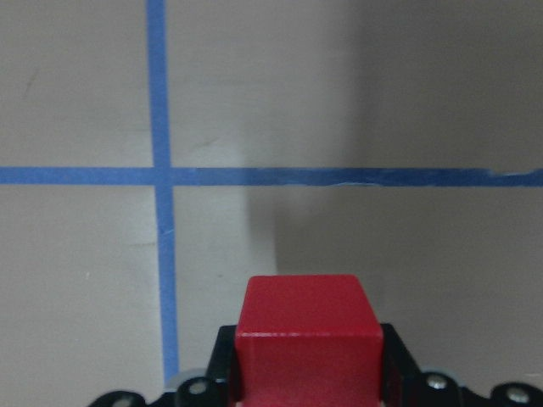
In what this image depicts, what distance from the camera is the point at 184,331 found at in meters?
0.245

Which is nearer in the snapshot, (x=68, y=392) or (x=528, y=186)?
(x=528, y=186)

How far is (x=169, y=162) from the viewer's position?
0.730 ft

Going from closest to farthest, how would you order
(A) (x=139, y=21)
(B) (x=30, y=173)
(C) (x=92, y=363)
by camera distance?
1. (A) (x=139, y=21)
2. (B) (x=30, y=173)
3. (C) (x=92, y=363)

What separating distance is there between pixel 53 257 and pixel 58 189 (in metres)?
0.043

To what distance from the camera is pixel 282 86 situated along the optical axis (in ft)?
0.694

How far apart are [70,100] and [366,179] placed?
6.72 inches

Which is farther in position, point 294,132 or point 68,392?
point 68,392

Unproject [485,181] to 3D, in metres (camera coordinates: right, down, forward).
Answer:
(0.117, -0.012, 0.218)

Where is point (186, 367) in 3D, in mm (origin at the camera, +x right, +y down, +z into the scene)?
(-57, 105, 251)

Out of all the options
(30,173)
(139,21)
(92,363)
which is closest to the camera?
(139,21)

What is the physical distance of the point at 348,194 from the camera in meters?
0.222

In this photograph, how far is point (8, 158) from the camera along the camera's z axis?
0.226m

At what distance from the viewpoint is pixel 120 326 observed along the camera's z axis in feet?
0.809

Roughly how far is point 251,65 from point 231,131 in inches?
1.43

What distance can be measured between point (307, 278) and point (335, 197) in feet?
0.220

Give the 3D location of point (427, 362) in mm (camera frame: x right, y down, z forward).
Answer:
(95, 100, 245)

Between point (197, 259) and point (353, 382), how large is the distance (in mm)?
127

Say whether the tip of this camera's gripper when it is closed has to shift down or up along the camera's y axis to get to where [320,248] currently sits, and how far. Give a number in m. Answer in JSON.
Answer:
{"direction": "up", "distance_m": 0.032}

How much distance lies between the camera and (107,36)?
21.0 cm

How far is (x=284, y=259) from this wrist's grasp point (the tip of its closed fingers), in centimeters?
7.6

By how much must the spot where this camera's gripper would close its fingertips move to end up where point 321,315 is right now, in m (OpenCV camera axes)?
(0.005, -0.017, -0.018)

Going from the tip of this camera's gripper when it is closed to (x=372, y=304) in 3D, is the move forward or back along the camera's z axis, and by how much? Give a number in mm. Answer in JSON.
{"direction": "forward", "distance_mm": 76}

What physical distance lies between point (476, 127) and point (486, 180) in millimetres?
30

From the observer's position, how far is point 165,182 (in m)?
0.225

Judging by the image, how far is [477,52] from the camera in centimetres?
20.4
